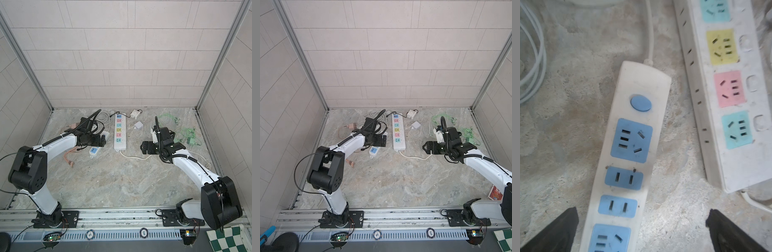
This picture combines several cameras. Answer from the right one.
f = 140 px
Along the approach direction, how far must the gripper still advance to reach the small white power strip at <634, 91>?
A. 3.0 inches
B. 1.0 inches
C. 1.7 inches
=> A.
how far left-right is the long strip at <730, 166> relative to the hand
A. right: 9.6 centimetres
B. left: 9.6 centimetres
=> A.
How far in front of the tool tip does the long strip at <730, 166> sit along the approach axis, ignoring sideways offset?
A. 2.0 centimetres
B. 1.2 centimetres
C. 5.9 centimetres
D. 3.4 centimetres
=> C.
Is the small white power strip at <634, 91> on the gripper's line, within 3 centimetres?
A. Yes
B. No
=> B.
